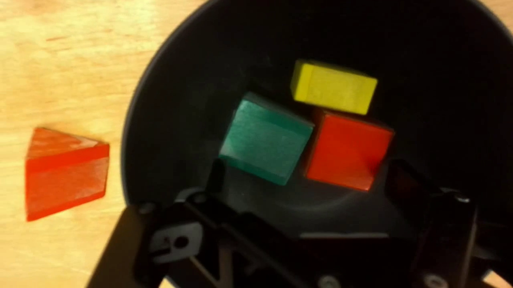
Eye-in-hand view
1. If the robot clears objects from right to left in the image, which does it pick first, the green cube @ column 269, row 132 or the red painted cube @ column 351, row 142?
The red painted cube.
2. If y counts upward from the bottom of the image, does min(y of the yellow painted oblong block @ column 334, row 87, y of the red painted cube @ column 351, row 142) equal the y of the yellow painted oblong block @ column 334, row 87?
No.
